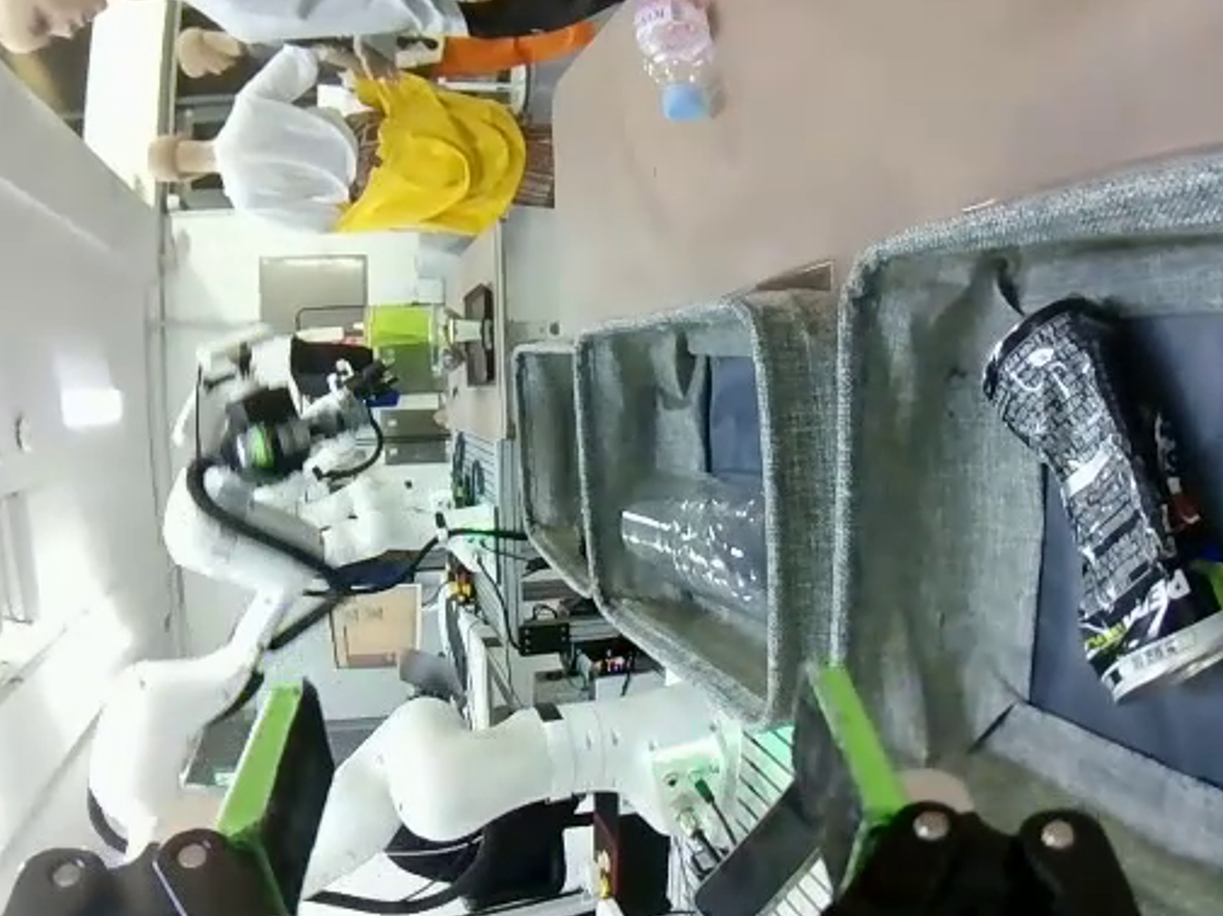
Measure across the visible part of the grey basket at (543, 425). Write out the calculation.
True size ≈ 24.0 cm
Opposite edges: (540, 345), (556, 570)
Size in the image = √((556 − 540)² + (570 − 345)²) = 226 px
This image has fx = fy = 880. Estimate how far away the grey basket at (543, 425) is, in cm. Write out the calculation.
Distance from the camera = focal length × true size / size in the image = 880 × 24.0 / 226 = 93.5 cm
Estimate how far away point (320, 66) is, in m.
2.375
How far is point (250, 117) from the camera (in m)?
2.260
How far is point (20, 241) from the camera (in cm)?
310.5
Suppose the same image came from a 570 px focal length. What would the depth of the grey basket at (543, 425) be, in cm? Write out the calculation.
Distance from the camera = focal length × true size / size in the image = 570 × 24.0 / 226 = 60.5 cm
